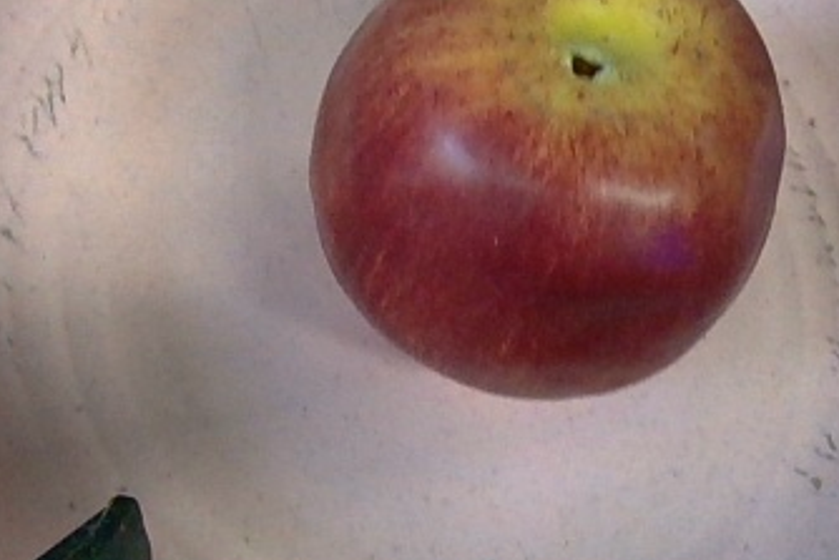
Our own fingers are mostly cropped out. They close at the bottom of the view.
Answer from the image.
Operator: distance from fingertips to the plate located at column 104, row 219? Answer in centimetres.
Robot: 12.4
Operator: With 7 centimeters more along my pointing direction, would I still be short of the apple? Answer yes or no.
Robot: No
Operator: In the wrist cam view, is the apple up or down from where the gripper points, and by how much? Answer in centimetres.
Robot: up by 2.0
